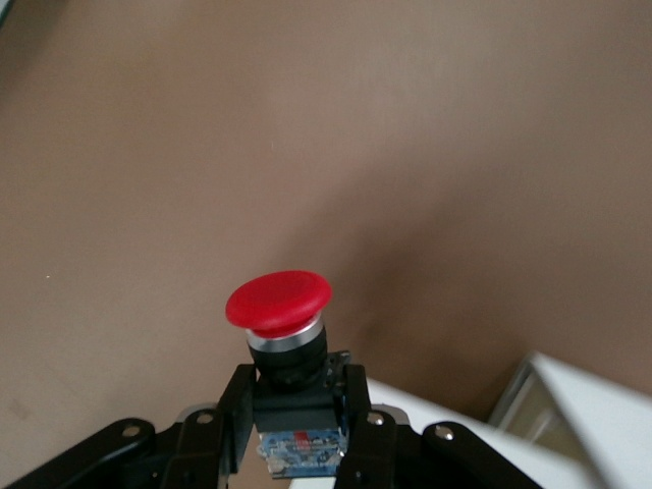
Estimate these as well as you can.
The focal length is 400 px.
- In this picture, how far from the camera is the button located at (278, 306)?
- 13.8 cm.
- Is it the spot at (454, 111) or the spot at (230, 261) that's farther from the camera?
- The spot at (230, 261).
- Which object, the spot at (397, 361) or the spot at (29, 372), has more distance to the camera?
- The spot at (29, 372).
